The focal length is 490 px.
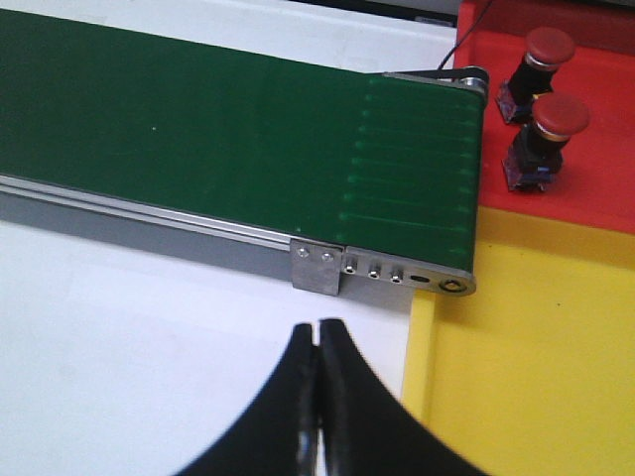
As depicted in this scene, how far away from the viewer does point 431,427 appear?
1.007 ft

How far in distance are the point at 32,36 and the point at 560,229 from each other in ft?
1.394

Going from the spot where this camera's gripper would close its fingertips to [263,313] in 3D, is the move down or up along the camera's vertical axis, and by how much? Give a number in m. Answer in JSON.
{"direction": "down", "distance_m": 0.030}

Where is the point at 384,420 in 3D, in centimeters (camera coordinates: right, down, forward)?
(1.0, 2.9, 7.3)

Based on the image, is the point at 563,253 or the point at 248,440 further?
the point at 563,253

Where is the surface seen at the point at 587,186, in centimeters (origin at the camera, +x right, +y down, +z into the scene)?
(22.3, -3.2, 40.3)

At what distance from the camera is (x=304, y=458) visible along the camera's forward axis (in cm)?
6.4

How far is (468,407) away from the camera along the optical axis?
0.313 m

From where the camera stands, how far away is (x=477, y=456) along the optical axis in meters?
0.299

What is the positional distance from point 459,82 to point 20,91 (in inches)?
12.64

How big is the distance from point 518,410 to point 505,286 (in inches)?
3.36

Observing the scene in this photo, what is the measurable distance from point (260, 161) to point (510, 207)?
0.183 metres

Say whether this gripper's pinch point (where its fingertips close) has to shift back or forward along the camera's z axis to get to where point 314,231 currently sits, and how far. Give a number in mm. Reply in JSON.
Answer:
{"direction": "forward", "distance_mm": 183}

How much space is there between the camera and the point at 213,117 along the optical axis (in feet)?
1.131

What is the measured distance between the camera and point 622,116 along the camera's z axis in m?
0.443

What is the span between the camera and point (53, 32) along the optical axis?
0.386m

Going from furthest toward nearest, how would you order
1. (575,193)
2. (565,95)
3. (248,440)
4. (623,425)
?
1. (575,193)
2. (565,95)
3. (623,425)
4. (248,440)

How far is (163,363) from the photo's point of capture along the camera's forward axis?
1.070 ft

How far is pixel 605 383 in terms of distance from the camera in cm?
32.1

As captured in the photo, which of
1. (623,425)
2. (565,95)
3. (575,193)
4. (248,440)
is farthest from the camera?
(575,193)

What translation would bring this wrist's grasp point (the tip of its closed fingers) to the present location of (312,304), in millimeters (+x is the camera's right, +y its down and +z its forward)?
(-5, 24, 233)

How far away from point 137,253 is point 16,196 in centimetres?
8.7

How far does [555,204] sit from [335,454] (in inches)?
14.90

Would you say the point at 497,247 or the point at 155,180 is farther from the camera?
the point at 497,247

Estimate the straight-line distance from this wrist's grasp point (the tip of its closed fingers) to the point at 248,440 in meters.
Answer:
0.049

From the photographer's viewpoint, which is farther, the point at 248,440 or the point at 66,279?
the point at 66,279

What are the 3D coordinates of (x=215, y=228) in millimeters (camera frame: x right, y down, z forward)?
(-62, 1, 305)
